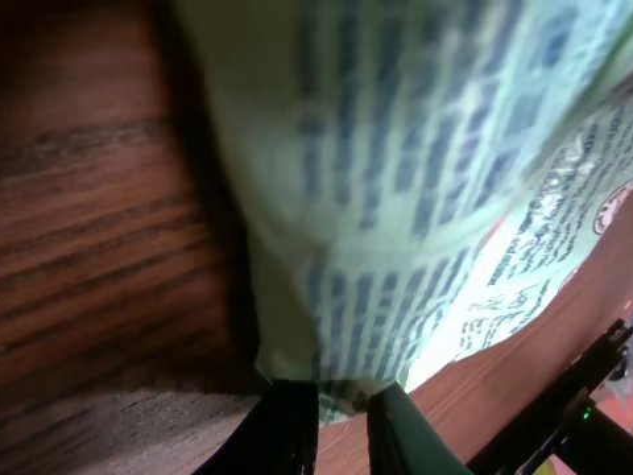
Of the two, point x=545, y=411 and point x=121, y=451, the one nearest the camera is point x=121, y=451.
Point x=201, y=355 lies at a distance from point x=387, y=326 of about 3.3cm.
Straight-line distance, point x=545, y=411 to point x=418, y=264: 42.3cm.
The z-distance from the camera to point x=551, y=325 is 25.2cm.
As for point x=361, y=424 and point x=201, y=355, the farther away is point x=361, y=424.
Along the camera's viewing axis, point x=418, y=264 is 6.9cm out.
